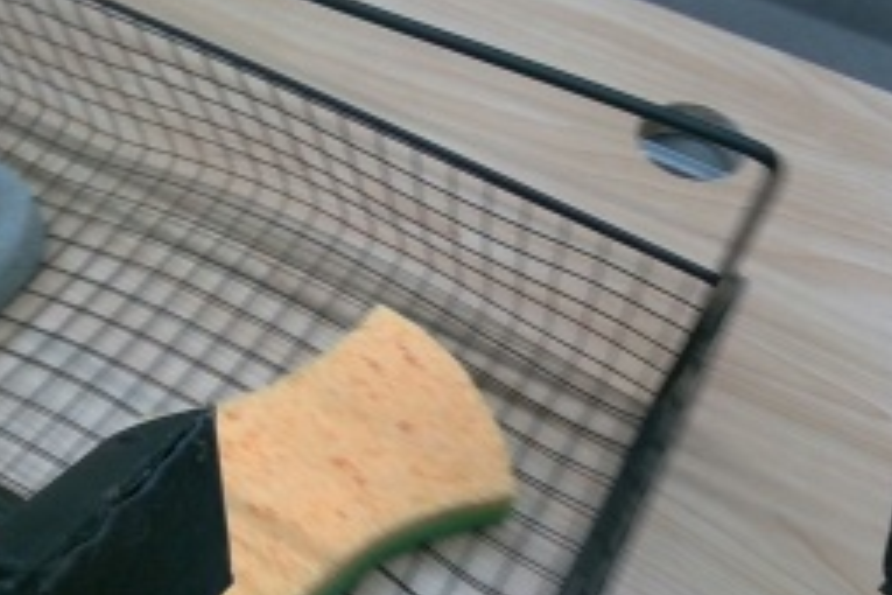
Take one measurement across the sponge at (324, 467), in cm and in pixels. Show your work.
Actual span ≈ 6.4 cm
Edge pixels: (274, 387), (382, 559)
Apparent span = sqrt((382 - 274)^2 + (559 - 387)^2) = 203 px
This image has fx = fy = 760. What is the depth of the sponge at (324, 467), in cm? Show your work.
Distance from the camera = focal length * actual span / apparent span = 760 * 6.4 / 203 = 24.0 cm
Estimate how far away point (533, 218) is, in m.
0.309
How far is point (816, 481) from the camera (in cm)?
25.9
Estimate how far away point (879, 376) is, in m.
0.282
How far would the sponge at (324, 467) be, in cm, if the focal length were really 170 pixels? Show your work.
Distance from the camera = focal length * actual span / apparent span = 170 * 6.4 / 203 = 5.4 cm
